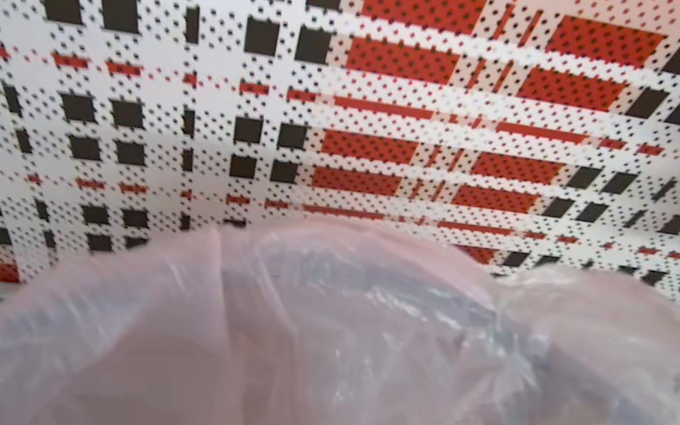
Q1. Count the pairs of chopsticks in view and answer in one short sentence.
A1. There are zero pairs of chopsticks in view.

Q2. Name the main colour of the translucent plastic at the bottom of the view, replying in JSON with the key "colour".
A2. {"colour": "pale pink"}

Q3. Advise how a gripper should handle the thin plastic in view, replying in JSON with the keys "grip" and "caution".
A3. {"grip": "pinch a gathered fold gently", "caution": "pull slowly, since thin plastic can stretch or tear"}

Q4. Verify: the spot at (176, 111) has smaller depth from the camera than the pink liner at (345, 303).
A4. Nope

